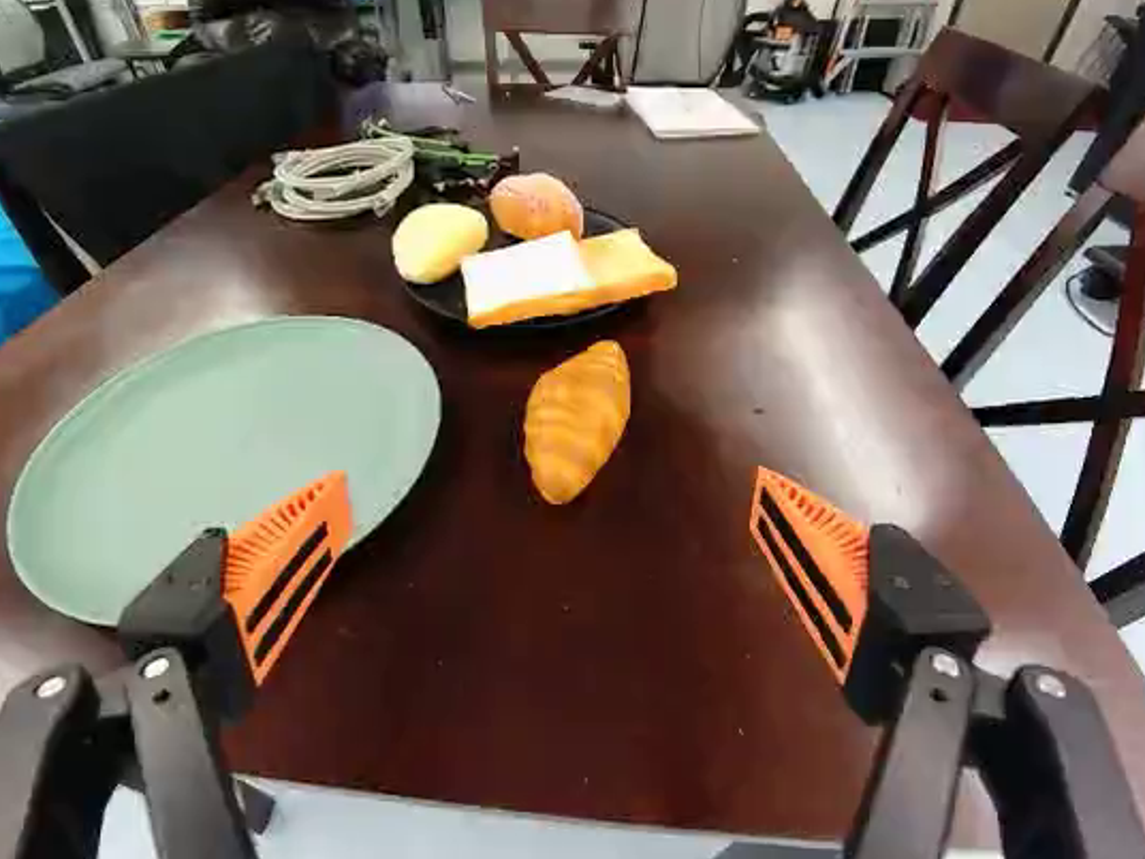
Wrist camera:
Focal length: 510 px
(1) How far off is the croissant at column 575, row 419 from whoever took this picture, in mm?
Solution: 317 millimeters.
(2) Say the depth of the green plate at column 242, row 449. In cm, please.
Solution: 34.4 centimeters.
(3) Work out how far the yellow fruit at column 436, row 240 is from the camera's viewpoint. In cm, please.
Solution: 47.3 centimeters.
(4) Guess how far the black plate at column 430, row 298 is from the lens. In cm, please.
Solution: 47.4 centimeters.
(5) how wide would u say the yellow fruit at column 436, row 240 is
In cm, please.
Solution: 6.7 centimeters.
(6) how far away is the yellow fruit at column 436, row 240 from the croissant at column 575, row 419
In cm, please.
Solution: 24.8 centimeters.
